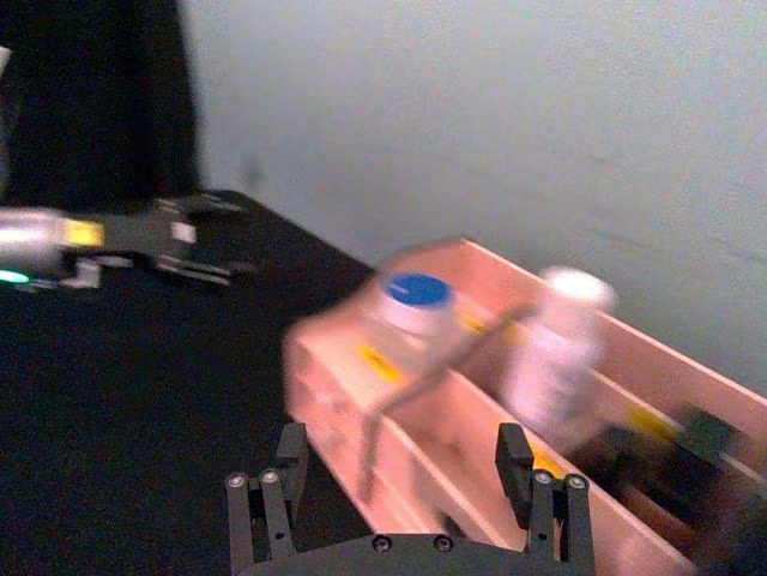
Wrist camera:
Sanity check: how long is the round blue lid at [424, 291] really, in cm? ~4.6 cm.
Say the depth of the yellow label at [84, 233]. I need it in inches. ~15.1 in.
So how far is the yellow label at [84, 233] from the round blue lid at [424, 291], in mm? ~282 mm.
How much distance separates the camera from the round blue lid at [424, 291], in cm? ~33.8 cm.
